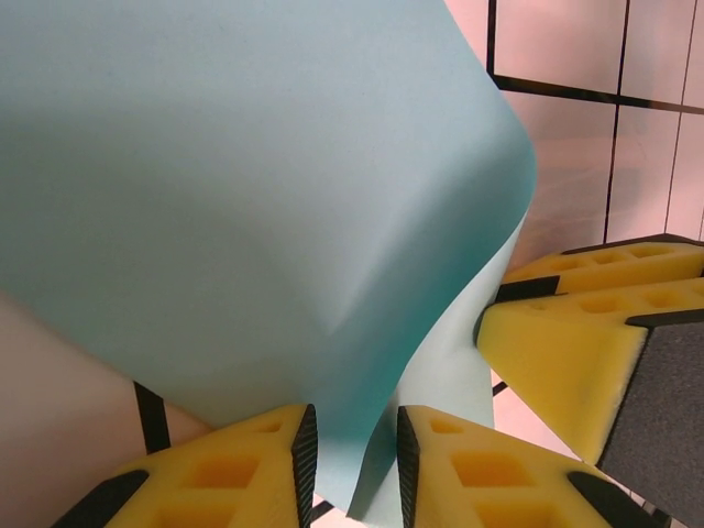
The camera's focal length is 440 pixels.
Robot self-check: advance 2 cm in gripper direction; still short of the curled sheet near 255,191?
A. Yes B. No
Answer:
B
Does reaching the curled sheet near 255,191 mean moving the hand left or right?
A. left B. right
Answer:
A
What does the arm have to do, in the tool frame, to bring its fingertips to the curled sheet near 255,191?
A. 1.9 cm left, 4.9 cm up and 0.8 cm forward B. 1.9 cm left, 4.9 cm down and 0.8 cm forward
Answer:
A
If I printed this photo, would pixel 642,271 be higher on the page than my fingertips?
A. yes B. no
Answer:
A
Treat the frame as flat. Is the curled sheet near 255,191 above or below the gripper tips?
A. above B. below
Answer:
A
